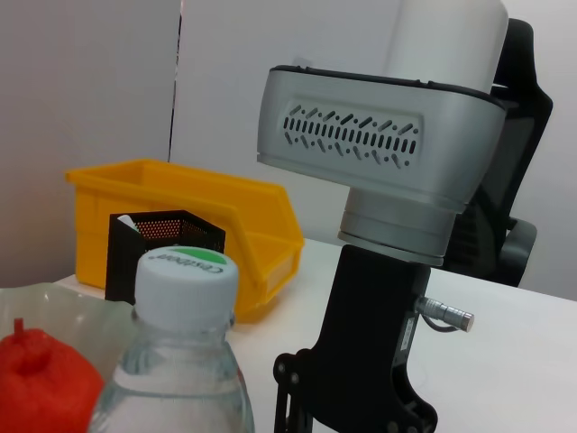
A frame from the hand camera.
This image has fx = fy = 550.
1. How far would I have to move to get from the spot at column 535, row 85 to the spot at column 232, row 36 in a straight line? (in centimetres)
106.9
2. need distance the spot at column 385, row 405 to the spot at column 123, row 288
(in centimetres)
25.9
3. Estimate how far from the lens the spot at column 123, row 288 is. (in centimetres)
43.7
